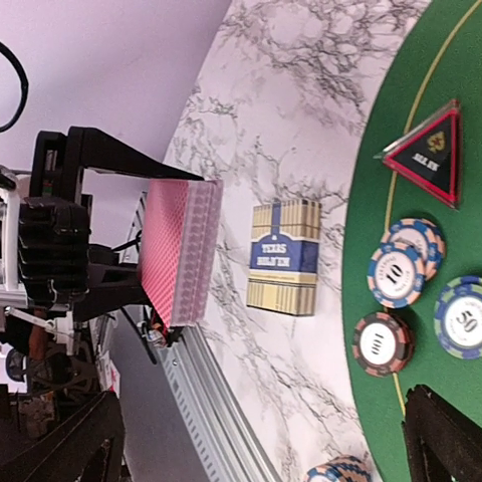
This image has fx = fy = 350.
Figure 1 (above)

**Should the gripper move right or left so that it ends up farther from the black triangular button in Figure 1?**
left

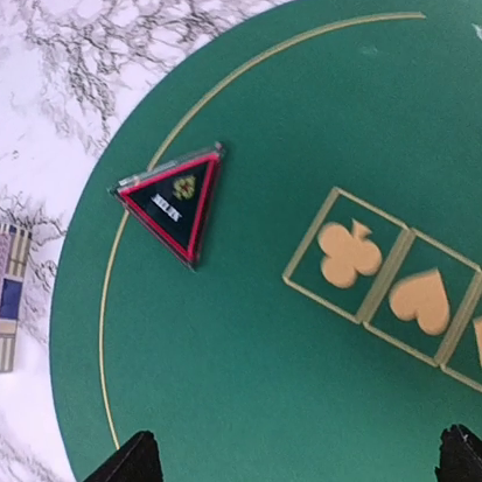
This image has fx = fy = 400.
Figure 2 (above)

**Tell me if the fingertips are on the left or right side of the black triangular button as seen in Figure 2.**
right

